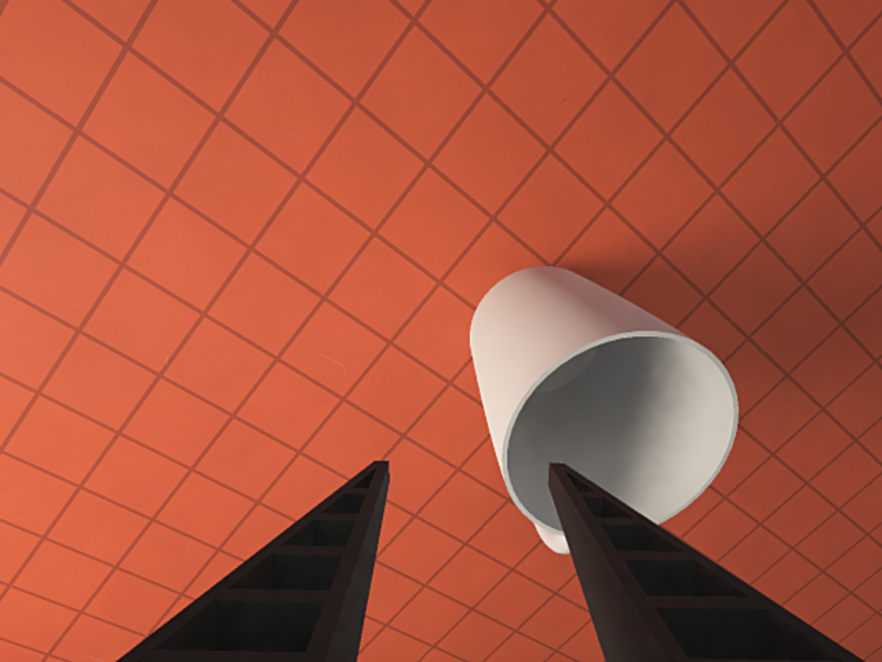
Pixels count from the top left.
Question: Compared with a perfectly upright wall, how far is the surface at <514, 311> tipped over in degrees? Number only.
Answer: 5

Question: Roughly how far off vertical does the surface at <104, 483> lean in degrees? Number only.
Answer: 90

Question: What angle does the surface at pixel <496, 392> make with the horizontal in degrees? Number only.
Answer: 86

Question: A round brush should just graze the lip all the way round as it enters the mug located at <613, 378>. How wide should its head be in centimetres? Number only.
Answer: 8.2

